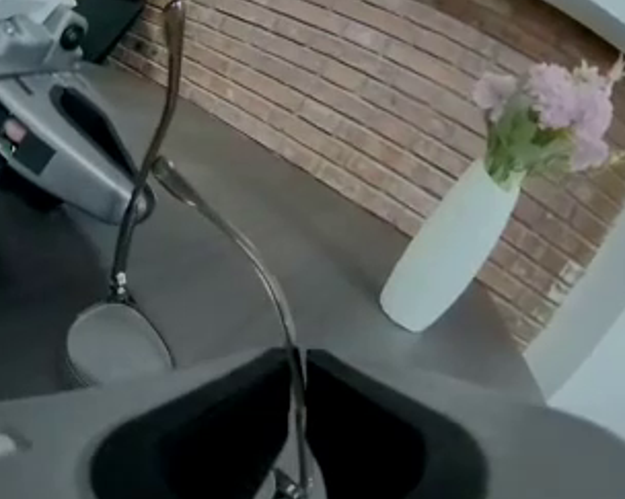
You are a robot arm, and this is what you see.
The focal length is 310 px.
Going straight from the surface at x=401, y=105 to the lens at x=114, y=339 covers 0.752 m.
distance from the surface at x=434, y=130 to the surface at x=515, y=163 is roughly 0.502 m
The camera depth at the lens at x=114, y=339 is 0.152 m.
From the lens, the surface at x=545, y=3 is about 0.513 m away.
From the lens, the surface at x=443, y=276 is about 0.306 m away.
The Euclidean distance from the surface at x=443, y=276 to the surface at x=545, y=3 measures 0.795 m.
The surface at x=504, y=118 and the surface at x=397, y=1 are 0.652 m apart.
In this image, the depth of the surface at x=504, y=118 is roughly 0.228 m.
